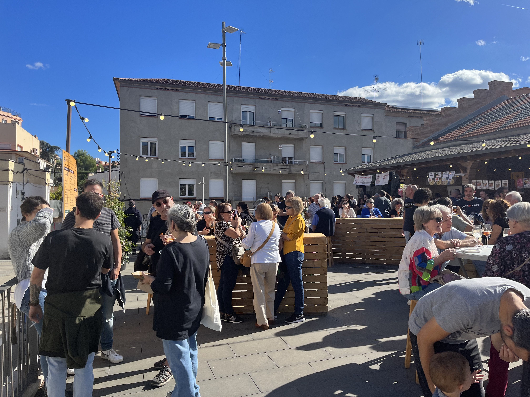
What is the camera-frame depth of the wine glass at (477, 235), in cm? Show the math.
Edge pixels: (477, 225), (477, 247)
Physical size parallel to the image plane ≈ 30.0 cm
Apparent size = 247 - 225 = 22 px
Focal length ≈ 340 px
Distance = focal length · physical size / apparent size = 340 · 30.0 / 22 = 463.6 cm
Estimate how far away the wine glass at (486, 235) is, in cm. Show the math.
Edge pixels: (487, 223), (487, 244)
Physical size parallel to the image plane ≈ 27.8 cm
Apparent size = 244 - 223 = 21 px
Distance = focal length · physical size / apparent size = 340 · 27.8 / 21 = 450.1 cm
